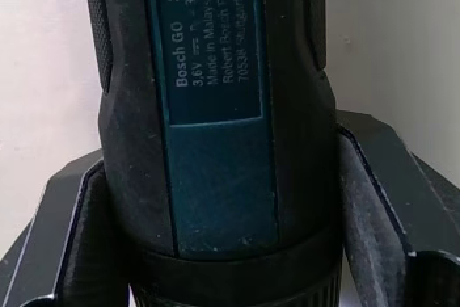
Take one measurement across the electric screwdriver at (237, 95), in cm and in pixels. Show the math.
Real size ≈ 3.3 cm
Opposite edges: (101, 103), (329, 90)
Size in pixels = sqrt((329 - 101)^2 + (103 - 90)^2) = 228 px
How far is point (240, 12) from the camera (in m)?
0.065
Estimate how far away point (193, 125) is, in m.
0.069
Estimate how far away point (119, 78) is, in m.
0.070
